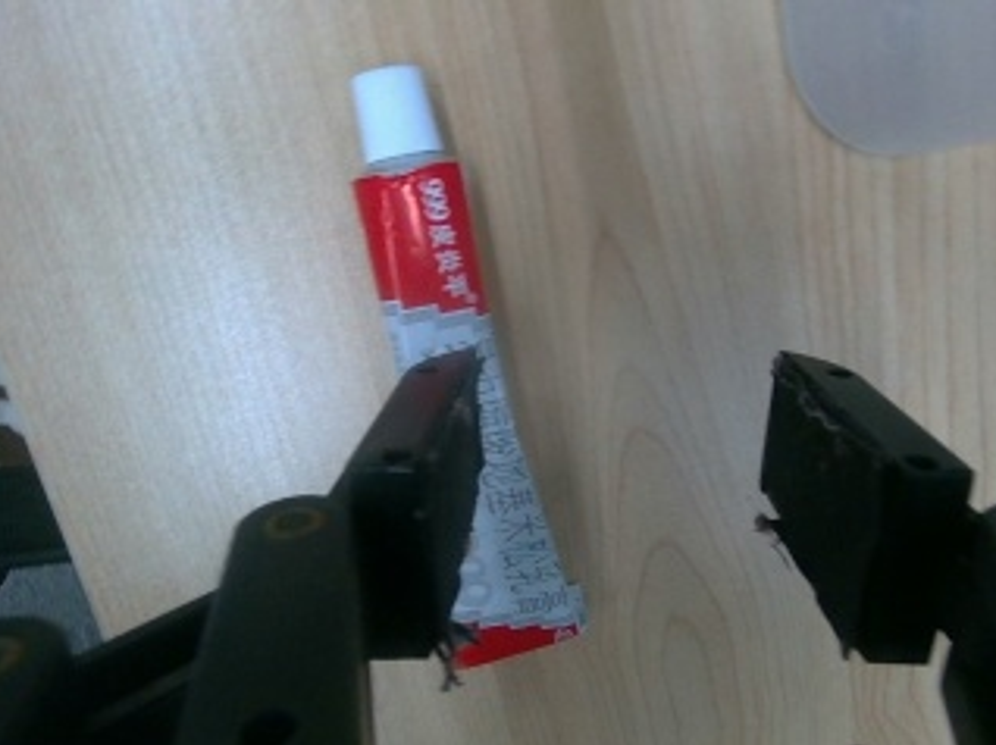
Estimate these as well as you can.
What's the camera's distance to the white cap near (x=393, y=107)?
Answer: about 12.5cm
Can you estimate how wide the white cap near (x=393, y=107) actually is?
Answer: about 1.4cm
